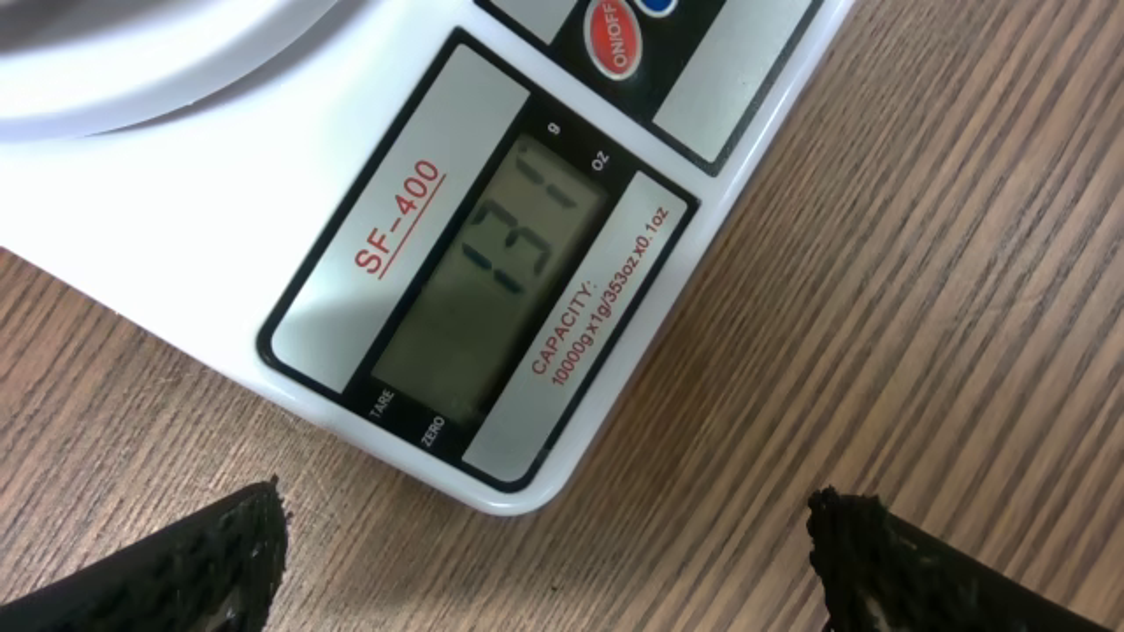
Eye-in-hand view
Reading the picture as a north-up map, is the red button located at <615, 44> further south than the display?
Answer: no
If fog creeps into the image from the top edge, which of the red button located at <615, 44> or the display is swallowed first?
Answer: the red button
